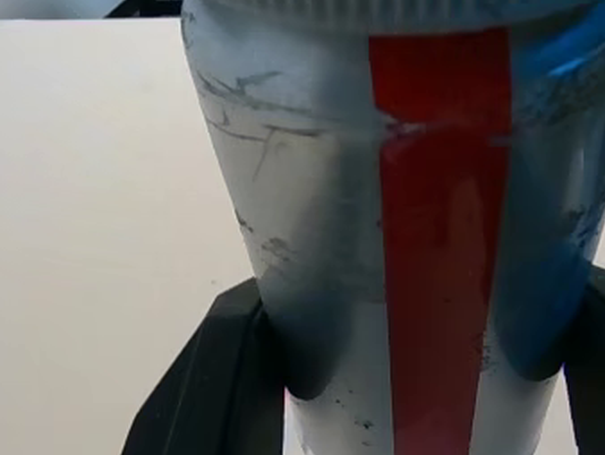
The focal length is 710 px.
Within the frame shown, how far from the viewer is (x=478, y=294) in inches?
3.33

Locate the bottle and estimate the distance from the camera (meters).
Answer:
(315, 210), 0.079 meters

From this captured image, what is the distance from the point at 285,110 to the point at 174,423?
40 mm

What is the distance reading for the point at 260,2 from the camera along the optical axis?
2.54 inches

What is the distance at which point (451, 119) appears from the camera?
0.07 metres

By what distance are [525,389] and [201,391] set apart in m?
0.05

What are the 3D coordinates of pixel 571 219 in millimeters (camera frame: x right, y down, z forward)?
(32, -1, 82)

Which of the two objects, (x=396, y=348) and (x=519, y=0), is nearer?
(x=519, y=0)

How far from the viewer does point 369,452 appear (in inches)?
4.26

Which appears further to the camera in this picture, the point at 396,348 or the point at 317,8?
the point at 396,348

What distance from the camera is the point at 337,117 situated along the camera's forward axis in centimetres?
6.9

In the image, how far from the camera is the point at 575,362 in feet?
0.34

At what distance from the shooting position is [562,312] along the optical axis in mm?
97

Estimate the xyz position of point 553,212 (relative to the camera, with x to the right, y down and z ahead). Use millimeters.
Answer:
(29, -2, 79)

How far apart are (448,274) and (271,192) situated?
0.02 metres

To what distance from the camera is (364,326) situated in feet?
0.29
